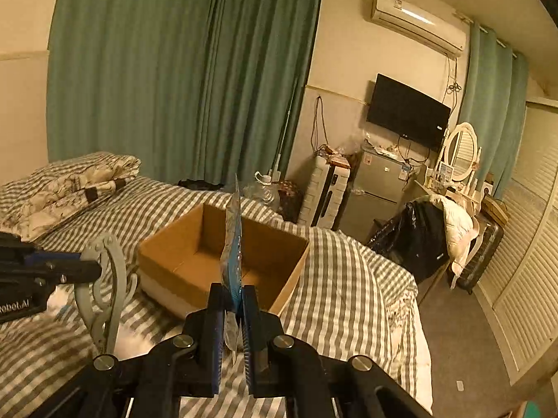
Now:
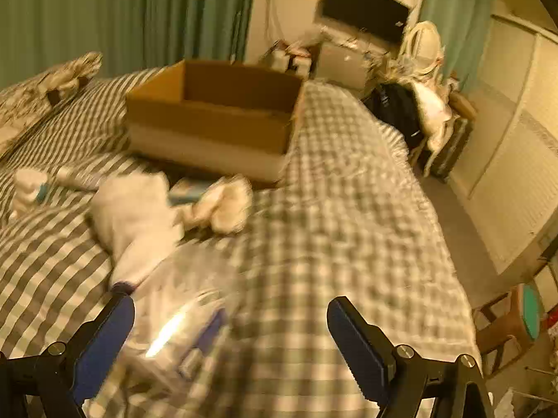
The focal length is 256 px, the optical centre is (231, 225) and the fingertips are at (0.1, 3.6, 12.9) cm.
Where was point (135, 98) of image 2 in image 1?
[145, 254]
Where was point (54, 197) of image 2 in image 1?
[70, 318]
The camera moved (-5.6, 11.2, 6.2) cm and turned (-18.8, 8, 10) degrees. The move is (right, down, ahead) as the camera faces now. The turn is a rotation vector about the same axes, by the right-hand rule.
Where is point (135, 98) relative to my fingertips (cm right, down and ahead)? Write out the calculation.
In image 1: (145, 254)
Lens distortion: too large to triangulate
Depth by eye ≈ 26.9 cm
Right of the camera ≈ -11.7 cm
Down from the camera ≈ -15.5 cm
From the fingertips = (right, down, depth) − fingertips = (-11.7, -15.5, 26.9) − (0.1, 3.6, 12.9) = (-11.8, -19.1, 14.0) cm
Would closing now pinch that exact spot? no
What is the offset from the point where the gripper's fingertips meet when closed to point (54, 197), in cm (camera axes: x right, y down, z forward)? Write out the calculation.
In image 1: (70, 318)
Lens distortion: too large to triangulate
Depth by eye ≈ 24.5 cm
Right of the camera ≈ -20.7 cm
Down from the camera ≈ -3.3 cm
From the fingertips = (right, down, depth) − fingertips = (-20.7, -3.3, 24.5) − (0.1, 3.6, 12.9) = (-20.8, -6.9, 11.6) cm
Would closing now pinch that exact spot? no
